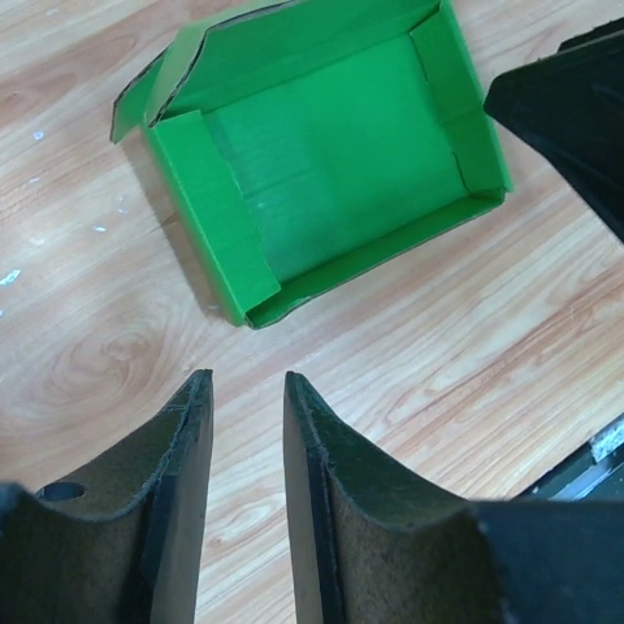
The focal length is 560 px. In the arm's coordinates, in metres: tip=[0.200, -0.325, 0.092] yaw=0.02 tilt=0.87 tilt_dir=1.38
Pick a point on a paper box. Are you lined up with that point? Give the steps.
Paper box: at (304, 104)
Spot straight below the gripper: (199, 351)
Gap right in the image: about 0.042 m
Gap up in the image: about 0.101 m
Image right, in the arm's axes = (cos(yaw), sin(yaw)) = (cos(0.02), sin(0.02)) = (1.000, 0.020)
Image up, in the arm's axes = (-sin(yaw), cos(yaw)) = (-0.020, 1.000)
Move = gap right * image right + gap up * image up = 0.042 * (1.000, 0.020) + 0.101 * (-0.020, 1.000) = (0.040, 0.102) m
Goal = tip + move = (0.200, -0.325) + (0.040, 0.102) = (0.240, -0.223) m
Distance to move = sqrt(0.040^2 + 0.102^2) = 0.110 m
Lined up (within 0.02 m)? 0.110 >= 0.02, so no
